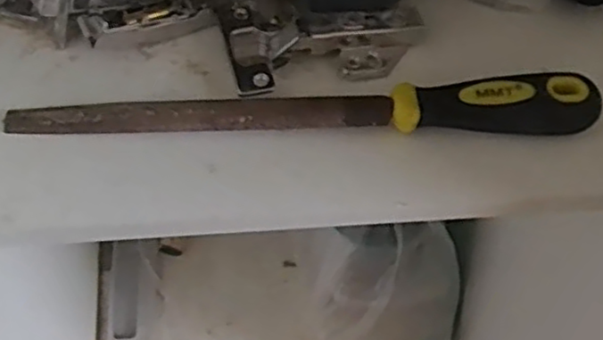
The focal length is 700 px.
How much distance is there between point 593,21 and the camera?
419 millimetres

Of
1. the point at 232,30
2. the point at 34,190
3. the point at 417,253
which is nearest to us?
the point at 34,190

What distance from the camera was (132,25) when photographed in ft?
1.205

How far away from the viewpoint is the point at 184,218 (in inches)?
13.43

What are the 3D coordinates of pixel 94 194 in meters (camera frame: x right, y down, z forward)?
(-0.101, 0.012, 0.337)

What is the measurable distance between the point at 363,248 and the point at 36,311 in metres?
0.326

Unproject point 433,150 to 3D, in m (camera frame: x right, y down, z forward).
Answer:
(0.067, -0.010, 0.363)

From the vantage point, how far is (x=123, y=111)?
0.353m

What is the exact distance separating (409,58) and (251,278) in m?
0.448

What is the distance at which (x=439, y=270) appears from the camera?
0.645m

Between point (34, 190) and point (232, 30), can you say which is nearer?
point (34, 190)

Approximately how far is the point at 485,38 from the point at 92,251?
20.04 inches

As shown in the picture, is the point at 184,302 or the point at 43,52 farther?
the point at 184,302

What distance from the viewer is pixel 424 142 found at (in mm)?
365

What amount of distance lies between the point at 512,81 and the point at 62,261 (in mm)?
510

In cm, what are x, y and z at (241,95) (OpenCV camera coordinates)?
(-3.2, -3.9, 36.6)

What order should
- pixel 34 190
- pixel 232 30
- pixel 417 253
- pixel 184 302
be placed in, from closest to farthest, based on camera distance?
pixel 34 190, pixel 232 30, pixel 417 253, pixel 184 302

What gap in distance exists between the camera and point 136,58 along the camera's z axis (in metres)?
0.387

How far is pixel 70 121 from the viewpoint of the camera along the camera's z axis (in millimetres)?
351

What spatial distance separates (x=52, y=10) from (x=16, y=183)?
0.312 ft

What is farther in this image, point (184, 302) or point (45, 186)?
point (184, 302)

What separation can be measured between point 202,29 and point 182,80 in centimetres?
3.9

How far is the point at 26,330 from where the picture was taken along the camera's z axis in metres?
0.667
